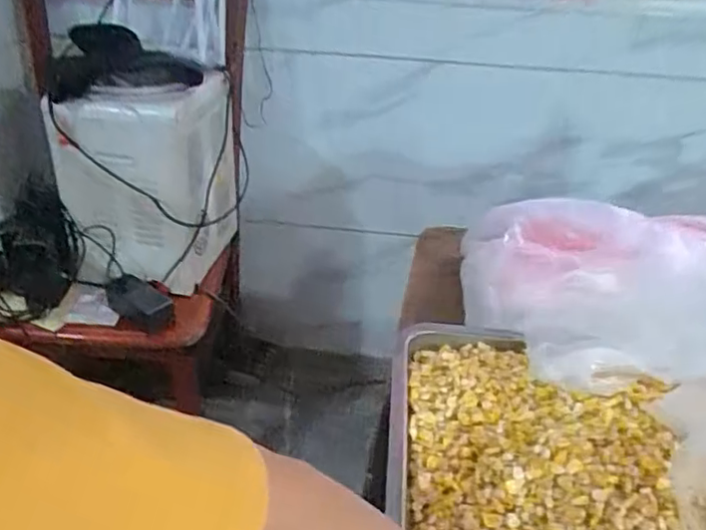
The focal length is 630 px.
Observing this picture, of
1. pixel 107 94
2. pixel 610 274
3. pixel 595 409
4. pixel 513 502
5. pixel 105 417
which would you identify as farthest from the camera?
pixel 107 94

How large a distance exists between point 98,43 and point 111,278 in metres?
0.39

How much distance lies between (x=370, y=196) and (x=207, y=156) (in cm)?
42.3

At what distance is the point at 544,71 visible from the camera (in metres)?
1.20

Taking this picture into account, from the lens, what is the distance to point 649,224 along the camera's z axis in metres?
0.66

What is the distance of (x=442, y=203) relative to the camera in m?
1.38

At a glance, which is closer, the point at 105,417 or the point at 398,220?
the point at 105,417

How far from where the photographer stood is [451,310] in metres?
0.76

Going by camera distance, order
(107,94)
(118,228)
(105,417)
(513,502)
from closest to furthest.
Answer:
(105,417) < (513,502) < (107,94) < (118,228)

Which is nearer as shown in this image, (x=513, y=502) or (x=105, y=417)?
(x=105, y=417)

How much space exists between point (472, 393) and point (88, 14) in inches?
38.53

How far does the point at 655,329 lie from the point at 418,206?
33.89 inches

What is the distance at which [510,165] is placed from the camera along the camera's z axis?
1.38 meters

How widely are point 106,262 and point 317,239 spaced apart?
483 millimetres

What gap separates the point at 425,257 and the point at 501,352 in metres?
0.28

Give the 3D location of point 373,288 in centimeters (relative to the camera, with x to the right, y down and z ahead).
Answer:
(4.8, 5.5, 147.9)

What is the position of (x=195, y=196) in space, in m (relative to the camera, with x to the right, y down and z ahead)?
(-0.266, -0.116, 1.066)

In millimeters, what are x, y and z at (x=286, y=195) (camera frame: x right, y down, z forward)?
(-142, -148, 1348)

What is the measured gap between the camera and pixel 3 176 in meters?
1.15

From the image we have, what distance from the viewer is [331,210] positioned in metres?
1.37

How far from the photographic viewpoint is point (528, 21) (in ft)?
3.95

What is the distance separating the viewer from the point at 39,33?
1.16 metres
